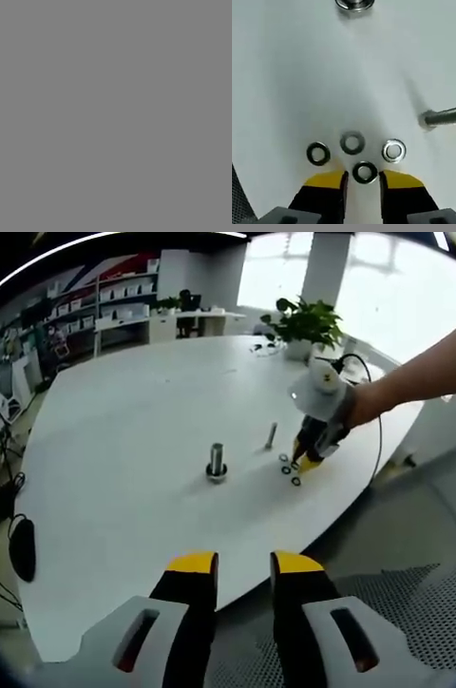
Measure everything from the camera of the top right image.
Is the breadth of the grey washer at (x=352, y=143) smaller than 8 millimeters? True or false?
false
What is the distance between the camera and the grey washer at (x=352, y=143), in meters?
0.128
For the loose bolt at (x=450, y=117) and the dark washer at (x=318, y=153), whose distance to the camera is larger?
dark washer
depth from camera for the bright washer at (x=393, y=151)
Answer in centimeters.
12.6
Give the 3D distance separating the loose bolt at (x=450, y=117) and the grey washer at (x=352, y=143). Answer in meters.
0.075
